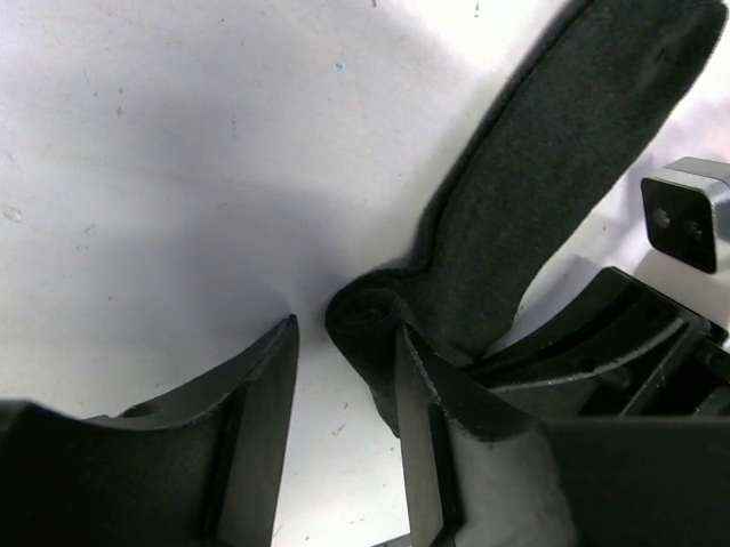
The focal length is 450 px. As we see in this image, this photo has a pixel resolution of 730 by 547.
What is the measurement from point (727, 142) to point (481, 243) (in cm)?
20.0

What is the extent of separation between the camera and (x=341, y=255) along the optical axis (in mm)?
148

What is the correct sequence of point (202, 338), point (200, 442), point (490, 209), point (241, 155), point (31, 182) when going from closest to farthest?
point (200, 442) → point (31, 182) → point (241, 155) → point (202, 338) → point (490, 209)

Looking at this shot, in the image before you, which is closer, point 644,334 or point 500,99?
point 500,99

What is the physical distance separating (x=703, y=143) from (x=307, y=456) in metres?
0.265

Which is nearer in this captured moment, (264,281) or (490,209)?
(264,281)

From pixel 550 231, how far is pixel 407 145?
0.090 metres

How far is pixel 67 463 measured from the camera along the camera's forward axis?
41mm

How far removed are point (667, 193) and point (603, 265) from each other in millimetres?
64

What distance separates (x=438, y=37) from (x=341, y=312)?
0.089 metres

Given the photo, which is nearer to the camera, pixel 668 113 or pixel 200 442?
pixel 200 442

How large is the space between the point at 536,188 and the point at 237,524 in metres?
0.154

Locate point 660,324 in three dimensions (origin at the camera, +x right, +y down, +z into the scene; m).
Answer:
(0.118, 0.020, 0.177)

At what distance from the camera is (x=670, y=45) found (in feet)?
0.545

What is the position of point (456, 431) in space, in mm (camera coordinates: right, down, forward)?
(13, 22, 62)

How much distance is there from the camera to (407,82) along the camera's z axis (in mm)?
129

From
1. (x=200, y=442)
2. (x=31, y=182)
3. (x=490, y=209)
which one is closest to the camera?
(x=200, y=442)

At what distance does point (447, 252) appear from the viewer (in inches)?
6.47

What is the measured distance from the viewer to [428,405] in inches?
3.14

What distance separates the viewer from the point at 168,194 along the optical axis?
0.109 meters

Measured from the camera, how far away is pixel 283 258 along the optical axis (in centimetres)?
13.7

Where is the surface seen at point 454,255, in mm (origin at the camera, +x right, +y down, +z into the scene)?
(33, -7, 167)

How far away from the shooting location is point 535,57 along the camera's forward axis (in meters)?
0.150
